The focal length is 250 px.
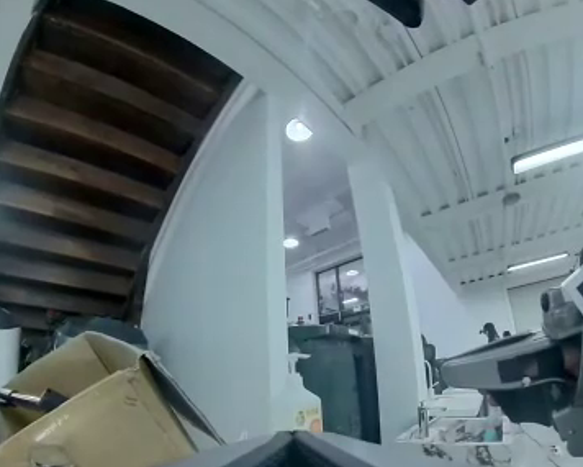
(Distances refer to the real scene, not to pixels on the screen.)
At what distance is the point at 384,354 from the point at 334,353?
0.392m

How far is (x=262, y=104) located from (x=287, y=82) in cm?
19.3

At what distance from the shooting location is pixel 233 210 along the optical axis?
125.3 centimetres

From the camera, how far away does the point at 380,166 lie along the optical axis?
1.936 m

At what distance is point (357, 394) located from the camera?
1.150 metres

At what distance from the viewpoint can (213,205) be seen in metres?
1.465

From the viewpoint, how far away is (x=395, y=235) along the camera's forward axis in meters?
1.556

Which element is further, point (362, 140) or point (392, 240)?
point (362, 140)

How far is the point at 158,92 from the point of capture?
1.444m

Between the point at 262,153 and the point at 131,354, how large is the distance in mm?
1088

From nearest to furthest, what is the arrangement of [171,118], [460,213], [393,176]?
[171,118]
[393,176]
[460,213]

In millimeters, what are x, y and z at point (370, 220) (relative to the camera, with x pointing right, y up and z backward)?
(546, 103, -1704)

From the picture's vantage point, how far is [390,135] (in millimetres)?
2083

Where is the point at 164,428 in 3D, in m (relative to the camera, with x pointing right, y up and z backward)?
(-0.186, -0.265, -0.253)

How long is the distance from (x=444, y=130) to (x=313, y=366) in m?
2.196

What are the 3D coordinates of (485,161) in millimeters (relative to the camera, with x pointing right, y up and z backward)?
(1934, 837, -2205)

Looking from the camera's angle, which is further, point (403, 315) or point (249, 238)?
point (403, 315)

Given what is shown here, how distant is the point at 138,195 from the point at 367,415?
208.8 cm

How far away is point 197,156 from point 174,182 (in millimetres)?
357

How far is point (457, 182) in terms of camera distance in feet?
8.287

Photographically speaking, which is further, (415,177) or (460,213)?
(460,213)

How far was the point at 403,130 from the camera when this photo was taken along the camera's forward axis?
203.9cm

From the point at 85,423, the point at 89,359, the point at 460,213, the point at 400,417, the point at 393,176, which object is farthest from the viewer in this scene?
the point at 460,213
